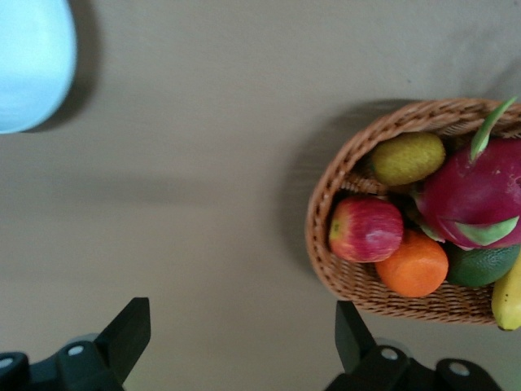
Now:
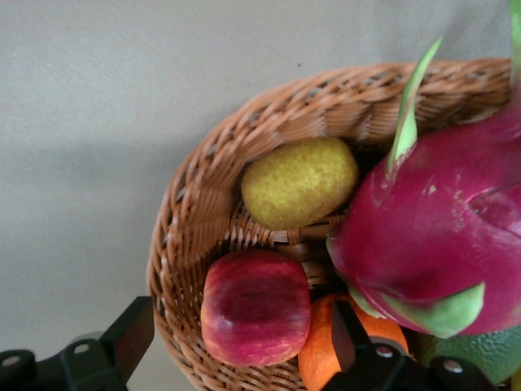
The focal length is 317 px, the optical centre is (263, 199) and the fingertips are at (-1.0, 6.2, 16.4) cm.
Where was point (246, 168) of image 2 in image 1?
[379, 145]
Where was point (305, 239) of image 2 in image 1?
[388, 193]
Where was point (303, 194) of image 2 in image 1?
[418, 165]
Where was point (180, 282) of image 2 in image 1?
[328, 209]
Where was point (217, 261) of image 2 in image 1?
[347, 200]
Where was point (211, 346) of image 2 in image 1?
[346, 247]
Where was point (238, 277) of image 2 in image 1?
[367, 209]
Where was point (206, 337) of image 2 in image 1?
[344, 242]
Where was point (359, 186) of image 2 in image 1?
[445, 164]
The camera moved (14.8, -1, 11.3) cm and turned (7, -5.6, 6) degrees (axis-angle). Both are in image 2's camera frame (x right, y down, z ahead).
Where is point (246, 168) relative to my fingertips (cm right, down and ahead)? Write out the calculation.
In image 1: (379, 145)
Lens distortion: small
Without the rotation = (379, 145) rotated by (-7, 5.6, -6) degrees = (409, 169)
Disparity in x = 409 - 246 = 163 px
Pixels from centre = 409 - 263 = 146 px
Depth = (focal length × move right - pixels from centre × move ahead) / disparity = (317 × 14.8 - 146 × 11.3) / 163 = (4691.6 - 1649.8) / 163 = 3041.8 / 163 = 18.7 cm
Right of the camera = (x - centre x) × depth / focal length = (246 - 263) × 18.7 / 317 = -1.0 cm
Down from the camera = (y - centre y) × depth / focal length = (168 - 199) × 18.7 / 317 = -1.8 cm
From the fingertips = (right, down, depth) - fingertips = (-1.0, -1.8, 18.7) - (-1.0, 6.2, 16.4) = (0.0, -8.0, 2.3) cm
Between the fingers? no
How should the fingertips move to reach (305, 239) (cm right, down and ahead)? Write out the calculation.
In image 1: (388, 193)
Lens distortion: small
Without the rotation = (388, 193) rotated by (-7, 5.6, -6) degrees = (426, 217)
Disparity in x = 426 - 305 = 121 px
Pixels from centre = 426 - 263 = 163 px
Depth = (focal length × move right - pixels from centre × move ahead) / disparity = (317 × 14.8 - 163 × 11.3) / 121 = (4691.6 - 1841.9) / 121 = 2849.7 / 121 = 23.6 cm
Right of the camera = (x - centre x) × depth / focal length = (305 - 263) × 23.6 / 317 = 3.1 cm
Down from the camera = (y - centre y) × depth / focal length = (239 - 199) × 23.6 / 317 = 3.0 cm
From the fingertips = (right, down, depth) - fingertips = (3.1, 3.0, 23.6) - (-1.0, 6.2, 16.4) = (4.1, -3.2, 7.2) cm
Between the fingers? no
